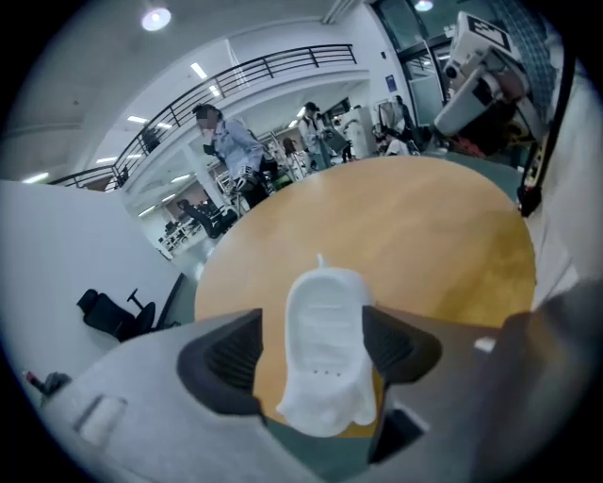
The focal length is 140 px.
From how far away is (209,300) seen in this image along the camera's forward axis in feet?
0.843

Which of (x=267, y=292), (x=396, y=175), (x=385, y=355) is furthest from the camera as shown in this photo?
(x=396, y=175)

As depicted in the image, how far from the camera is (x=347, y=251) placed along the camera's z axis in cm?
22.5

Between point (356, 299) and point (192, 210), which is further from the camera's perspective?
point (192, 210)

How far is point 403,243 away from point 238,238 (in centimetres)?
47.0

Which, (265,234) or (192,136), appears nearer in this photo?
(265,234)

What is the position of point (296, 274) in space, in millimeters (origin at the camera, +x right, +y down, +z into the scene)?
(-16, 55, 227)

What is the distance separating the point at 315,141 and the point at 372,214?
2.497 m

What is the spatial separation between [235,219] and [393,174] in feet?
6.741

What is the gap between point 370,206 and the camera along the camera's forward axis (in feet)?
0.983

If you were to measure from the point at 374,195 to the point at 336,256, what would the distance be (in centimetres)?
21.1

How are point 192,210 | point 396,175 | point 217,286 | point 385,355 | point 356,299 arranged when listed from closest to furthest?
1. point 385,355
2. point 356,299
3. point 217,286
4. point 396,175
5. point 192,210

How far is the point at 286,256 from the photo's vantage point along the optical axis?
0.902ft

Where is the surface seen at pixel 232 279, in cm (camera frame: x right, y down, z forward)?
(-16.1, 8.5, 28.2)

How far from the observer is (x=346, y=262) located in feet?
0.683

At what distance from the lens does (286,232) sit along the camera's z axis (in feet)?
1.156

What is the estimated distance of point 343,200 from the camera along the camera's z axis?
37.4 cm

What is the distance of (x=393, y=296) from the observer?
0.142m

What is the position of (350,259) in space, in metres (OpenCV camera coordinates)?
(0.068, 0.029, 0.208)

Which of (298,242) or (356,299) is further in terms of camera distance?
(298,242)

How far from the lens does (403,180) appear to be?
1.104 feet

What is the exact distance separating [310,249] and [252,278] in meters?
0.124

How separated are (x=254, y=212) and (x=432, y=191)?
2.158 ft
